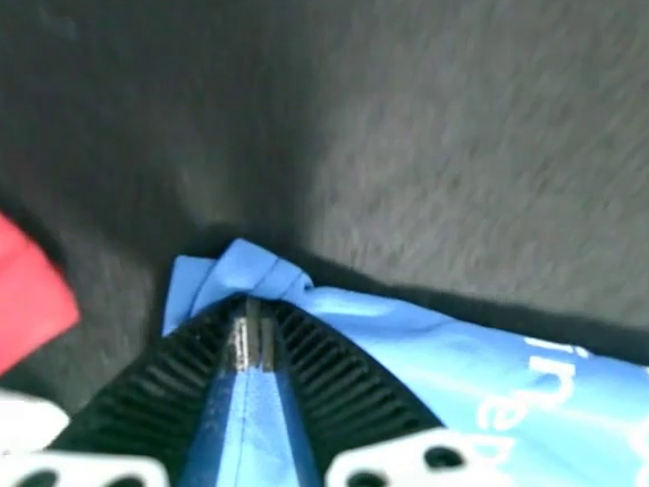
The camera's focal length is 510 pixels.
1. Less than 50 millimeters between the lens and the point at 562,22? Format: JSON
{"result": false}
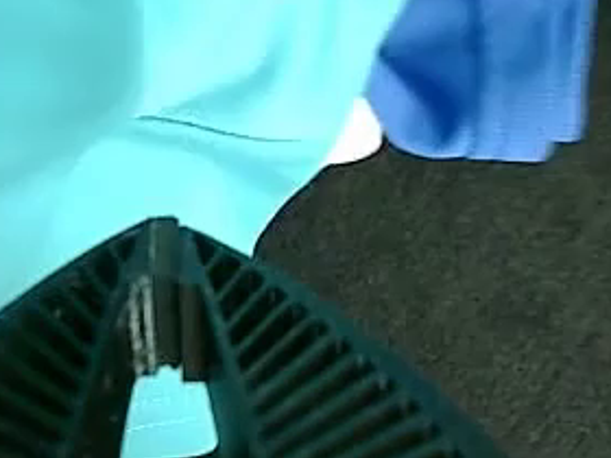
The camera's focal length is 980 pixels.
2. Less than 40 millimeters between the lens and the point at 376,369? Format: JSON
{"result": false}
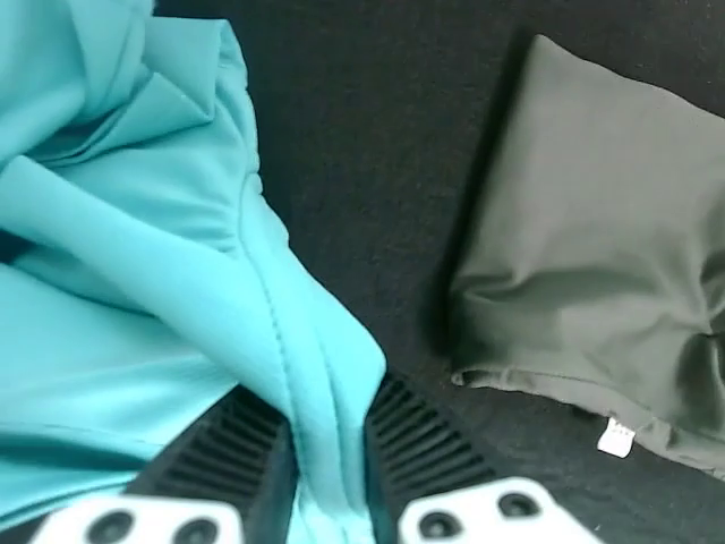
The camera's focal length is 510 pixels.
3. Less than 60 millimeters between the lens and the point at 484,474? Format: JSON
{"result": false}
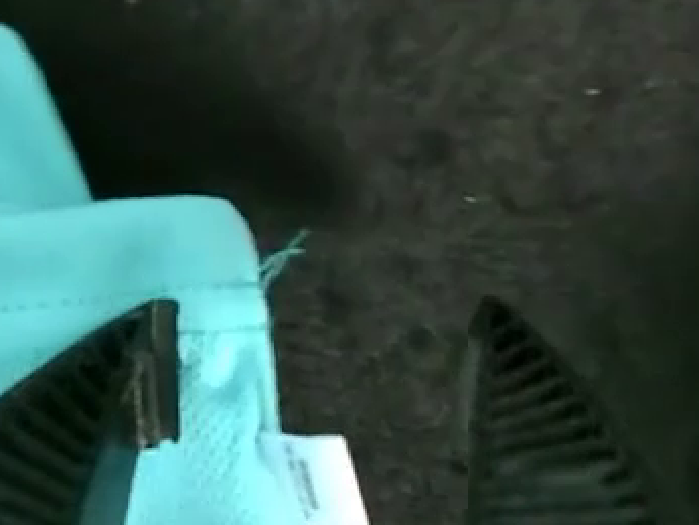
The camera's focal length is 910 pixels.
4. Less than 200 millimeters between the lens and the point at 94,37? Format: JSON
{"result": true}
